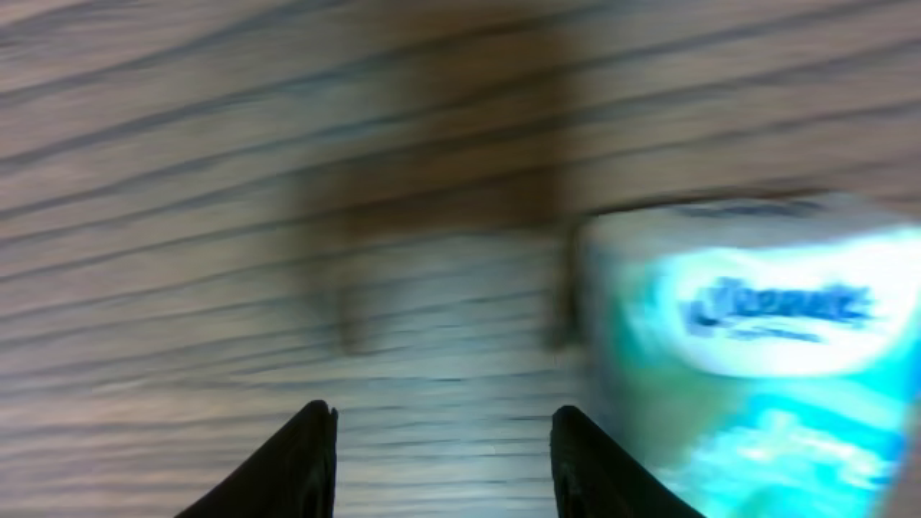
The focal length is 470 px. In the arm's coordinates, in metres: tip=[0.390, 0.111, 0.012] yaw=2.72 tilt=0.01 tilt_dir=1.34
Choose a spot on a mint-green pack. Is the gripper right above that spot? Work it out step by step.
Mint-green pack: at (753, 292)
Where the gripper would land: (456, 371)
Gap right in the picture ≈ 0.057 m
Gap up in the picture ≈ 0.029 m
Picture right, in the arm's axes = (cos(yaw), sin(yaw)) = (cos(2.72), sin(2.72)) = (-0.912, 0.409)
Picture up, in the arm's axes = (-sin(yaw), cos(yaw)) = (-0.409, -0.912)
Move = gap right × picture right + gap up × picture up = 0.057 × (-0.912, 0.409) + 0.029 × (-0.409, -0.912) = (-0.064, -0.003) m
New position = tip + move = (0.390, 0.111) + (-0.064, -0.003) = (0.326, 0.108) m
Length of the move = √((-0.064)² + (-0.003)²) = 0.064 m
Lined up (within 0.02 m)? 0.064 ≥ 0.02, so no
